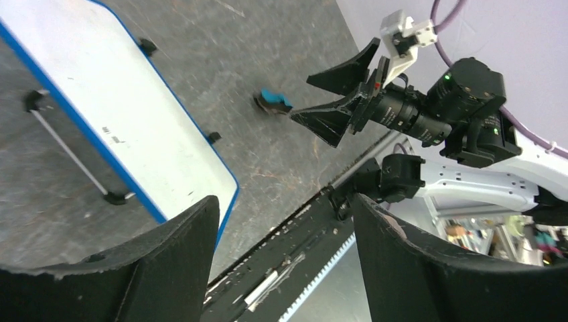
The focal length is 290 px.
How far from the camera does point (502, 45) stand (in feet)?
2.070

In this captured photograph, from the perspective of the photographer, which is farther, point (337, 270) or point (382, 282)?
point (337, 270)

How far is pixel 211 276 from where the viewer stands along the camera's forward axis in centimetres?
40.8

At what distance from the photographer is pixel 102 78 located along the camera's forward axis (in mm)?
253

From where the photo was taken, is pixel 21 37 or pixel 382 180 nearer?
pixel 21 37

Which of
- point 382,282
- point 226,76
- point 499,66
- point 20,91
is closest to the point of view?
point 382,282

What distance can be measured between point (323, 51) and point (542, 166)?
0.478 m

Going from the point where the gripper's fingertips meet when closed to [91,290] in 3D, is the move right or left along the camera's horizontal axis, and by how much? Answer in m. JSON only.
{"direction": "left", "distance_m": 0.035}

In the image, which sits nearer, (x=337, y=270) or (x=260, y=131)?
(x=260, y=131)

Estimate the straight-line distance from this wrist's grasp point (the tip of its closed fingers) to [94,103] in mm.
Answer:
181

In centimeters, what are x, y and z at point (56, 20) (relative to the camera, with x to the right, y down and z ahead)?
(-19.8, -12.1, 24.5)

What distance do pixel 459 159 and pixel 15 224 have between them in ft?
1.728

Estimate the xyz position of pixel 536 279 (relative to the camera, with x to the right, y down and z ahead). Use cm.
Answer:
(3.4, 1.6, 3.9)

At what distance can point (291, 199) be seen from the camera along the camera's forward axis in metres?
0.529

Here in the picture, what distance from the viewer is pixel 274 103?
51.1 cm

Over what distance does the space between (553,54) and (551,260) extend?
1111 millimetres

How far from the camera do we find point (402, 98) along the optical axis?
0.374 m

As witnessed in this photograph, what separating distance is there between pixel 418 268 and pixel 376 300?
4.5 centimetres

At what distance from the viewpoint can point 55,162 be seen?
323mm

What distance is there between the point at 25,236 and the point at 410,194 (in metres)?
0.557

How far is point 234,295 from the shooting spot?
422 millimetres

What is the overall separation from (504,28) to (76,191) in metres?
0.829

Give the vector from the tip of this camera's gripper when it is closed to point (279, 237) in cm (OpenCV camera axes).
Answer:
(-1.4, 11.0, 34.5)

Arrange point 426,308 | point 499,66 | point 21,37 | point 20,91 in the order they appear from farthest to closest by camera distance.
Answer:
point 499,66 → point 20,91 → point 21,37 → point 426,308

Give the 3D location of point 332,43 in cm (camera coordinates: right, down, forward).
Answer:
(10.9, -29.3, 71.9)

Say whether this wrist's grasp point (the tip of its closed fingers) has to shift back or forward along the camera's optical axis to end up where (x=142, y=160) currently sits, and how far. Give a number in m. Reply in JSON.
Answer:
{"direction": "forward", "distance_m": 0.094}

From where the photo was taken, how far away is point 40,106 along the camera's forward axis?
32.5cm
